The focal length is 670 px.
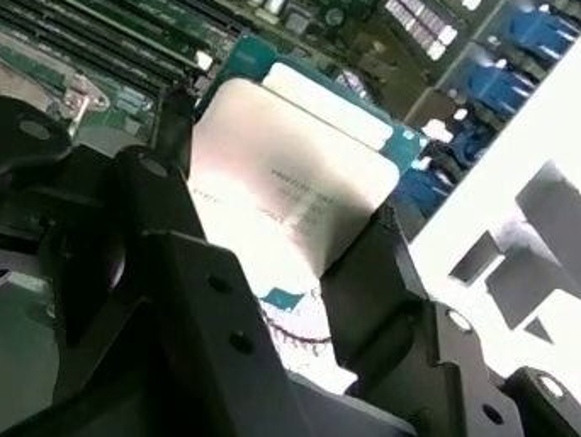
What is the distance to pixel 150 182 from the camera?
0.354 feet

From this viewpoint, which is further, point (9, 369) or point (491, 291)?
point (491, 291)

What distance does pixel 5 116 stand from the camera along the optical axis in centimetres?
10.6

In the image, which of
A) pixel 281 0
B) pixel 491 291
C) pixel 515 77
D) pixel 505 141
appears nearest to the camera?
pixel 505 141

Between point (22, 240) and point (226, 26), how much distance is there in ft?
0.768

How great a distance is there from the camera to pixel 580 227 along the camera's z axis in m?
0.379

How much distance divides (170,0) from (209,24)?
2.2 centimetres

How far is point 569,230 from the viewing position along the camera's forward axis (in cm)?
38.3

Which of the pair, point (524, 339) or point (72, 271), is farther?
point (524, 339)

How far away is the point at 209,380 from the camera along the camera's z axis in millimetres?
73

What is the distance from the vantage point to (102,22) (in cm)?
31.3

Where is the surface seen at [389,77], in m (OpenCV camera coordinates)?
(0.038, -0.055, 0.271)

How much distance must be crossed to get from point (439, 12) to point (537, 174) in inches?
6.68

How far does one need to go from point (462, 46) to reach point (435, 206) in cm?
5.3

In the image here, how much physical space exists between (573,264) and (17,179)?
0.329 m

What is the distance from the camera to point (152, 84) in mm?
330

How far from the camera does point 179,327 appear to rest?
3.14 inches

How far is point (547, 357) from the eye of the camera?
0.478 meters

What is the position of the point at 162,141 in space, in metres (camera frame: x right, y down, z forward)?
(-0.026, -0.015, 0.133)

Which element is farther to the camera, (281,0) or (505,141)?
(281,0)

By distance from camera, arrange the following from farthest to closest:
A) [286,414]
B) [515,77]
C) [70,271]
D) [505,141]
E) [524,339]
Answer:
1. [524,339]
2. [515,77]
3. [505,141]
4. [70,271]
5. [286,414]

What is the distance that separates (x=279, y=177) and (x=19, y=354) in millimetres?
246

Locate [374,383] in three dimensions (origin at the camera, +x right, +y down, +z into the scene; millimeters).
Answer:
(15, 30, 124)
